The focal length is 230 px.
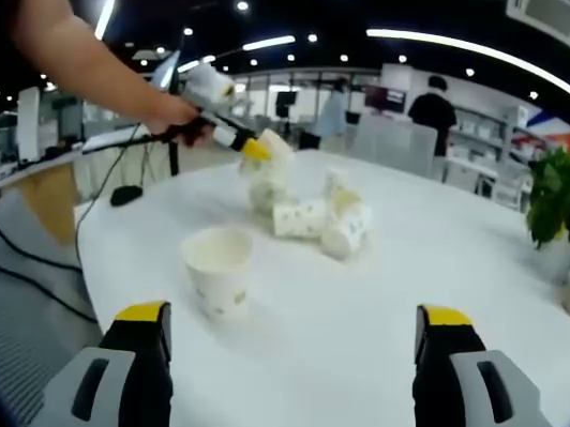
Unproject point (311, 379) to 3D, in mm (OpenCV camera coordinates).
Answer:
(23, 151, 164)

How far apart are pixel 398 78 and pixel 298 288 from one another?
219.58 inches

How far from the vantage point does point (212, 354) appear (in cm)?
17.9

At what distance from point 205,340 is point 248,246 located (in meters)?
0.11

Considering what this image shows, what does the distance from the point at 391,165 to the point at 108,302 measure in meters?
1.22

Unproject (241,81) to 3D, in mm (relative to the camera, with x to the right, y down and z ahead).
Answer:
(-1147, -3409, 5114)

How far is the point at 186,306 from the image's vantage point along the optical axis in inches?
9.06

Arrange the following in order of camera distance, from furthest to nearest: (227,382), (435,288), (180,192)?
(180,192) → (435,288) → (227,382)

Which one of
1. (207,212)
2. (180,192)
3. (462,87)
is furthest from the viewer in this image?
(462,87)

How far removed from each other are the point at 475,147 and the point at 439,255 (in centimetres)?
488.7

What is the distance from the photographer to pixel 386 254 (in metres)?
0.36

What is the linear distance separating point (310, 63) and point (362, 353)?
239.90 inches

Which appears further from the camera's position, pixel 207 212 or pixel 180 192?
pixel 180 192

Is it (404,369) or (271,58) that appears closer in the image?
(404,369)

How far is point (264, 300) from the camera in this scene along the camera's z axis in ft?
0.84

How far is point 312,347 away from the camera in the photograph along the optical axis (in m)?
0.20

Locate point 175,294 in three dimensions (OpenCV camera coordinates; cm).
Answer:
(-13.5, 10.0, 24.3)

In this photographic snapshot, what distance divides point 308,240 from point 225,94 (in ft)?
0.93

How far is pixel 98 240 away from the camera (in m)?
0.31

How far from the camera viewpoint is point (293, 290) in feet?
0.90

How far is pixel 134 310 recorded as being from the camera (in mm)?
84

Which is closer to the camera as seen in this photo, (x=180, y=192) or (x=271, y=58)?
(x=180, y=192)

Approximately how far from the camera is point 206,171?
0.73 metres
